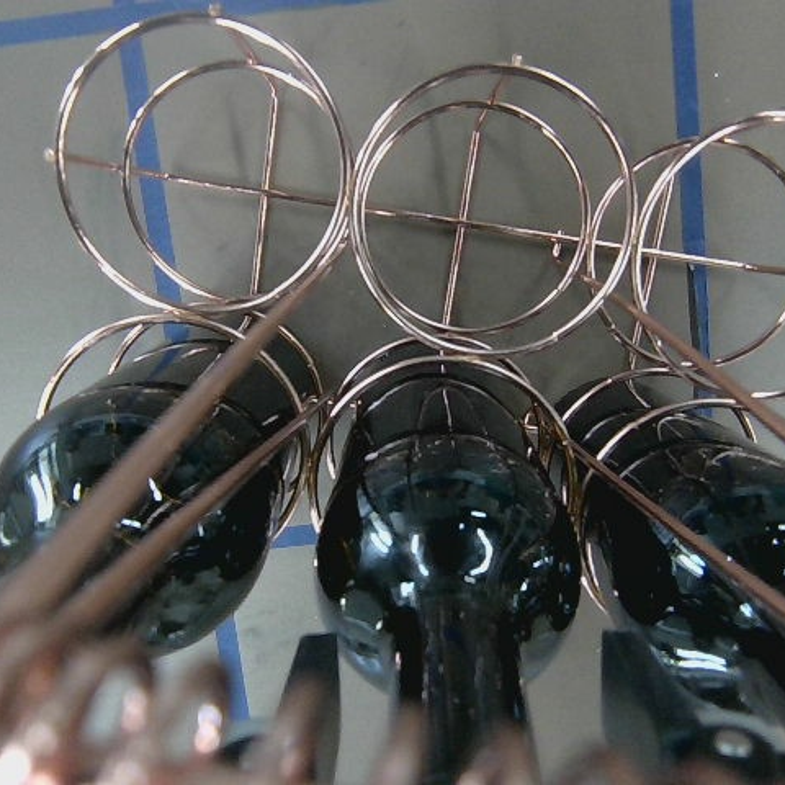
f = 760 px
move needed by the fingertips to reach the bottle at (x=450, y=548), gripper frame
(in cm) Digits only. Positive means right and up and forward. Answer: 0, 2, 2
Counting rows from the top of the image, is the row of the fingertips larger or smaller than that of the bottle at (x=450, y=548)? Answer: larger
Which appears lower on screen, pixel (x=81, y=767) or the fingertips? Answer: pixel (x=81, y=767)
